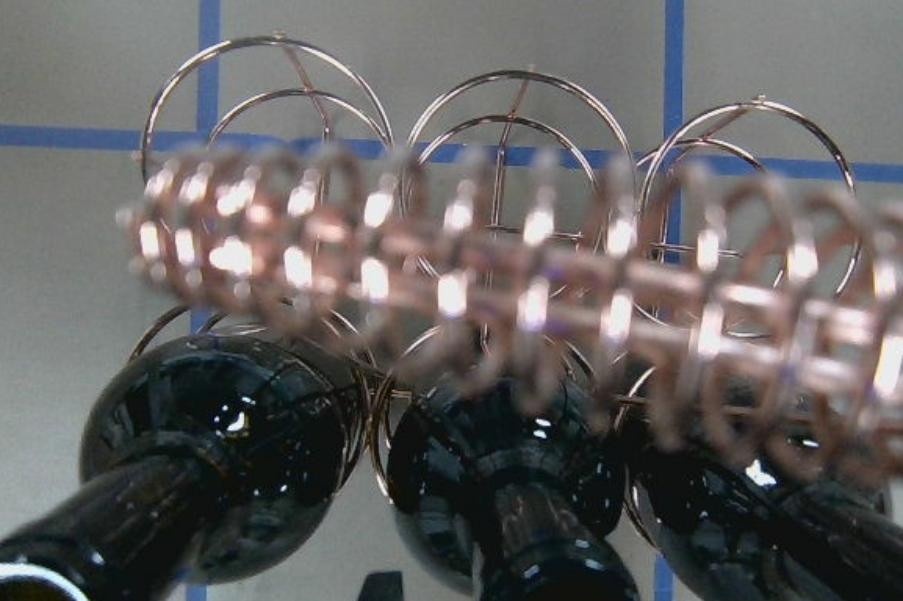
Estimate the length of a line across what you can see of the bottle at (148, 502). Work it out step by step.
Real size ≈ 5.4 cm
Opposite edges: (89, 415), (202, 581)
Apparent size = √((202 − 89)² + (581 − 415)²) = 201 px
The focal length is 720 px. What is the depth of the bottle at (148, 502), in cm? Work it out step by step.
Distance = focal length × real size ÷ apparent size = 720 × 5.4 ÷ 201 = 19.3 cm
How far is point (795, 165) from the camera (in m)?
0.380
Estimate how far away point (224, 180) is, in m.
0.062
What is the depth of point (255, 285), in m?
0.061
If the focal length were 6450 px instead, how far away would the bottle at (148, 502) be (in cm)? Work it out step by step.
Distance = focal length × real size ÷ apparent size = 6450 × 5.4 ÷ 201 = 173.3 cm
